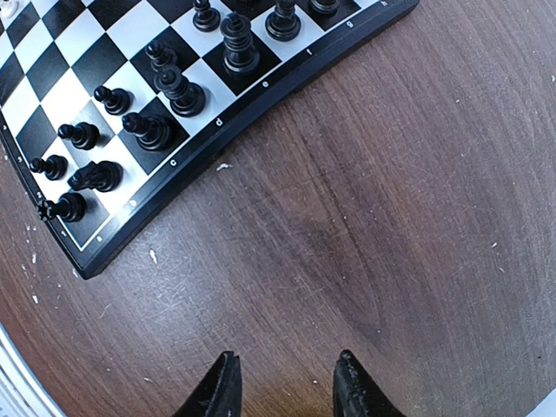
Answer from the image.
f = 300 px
### The board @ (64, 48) - up or down from the tool axis in the wrist image?
Up

### The black chessmen @ (168, 82) - up or down from the tool axis in the wrist image?
Up

### The black chessmen @ (168, 82) left of the gripper? (yes/no)
Yes

### How far should the hand move laterally to line up with the board?
0.144 m to the left

### If we only count the gripper's forward direction, how far is the black chessmen @ (168, 82) from the fingertips?
About 0.053 m

### What's the distance to the board from the camera position?
About 0.136 m

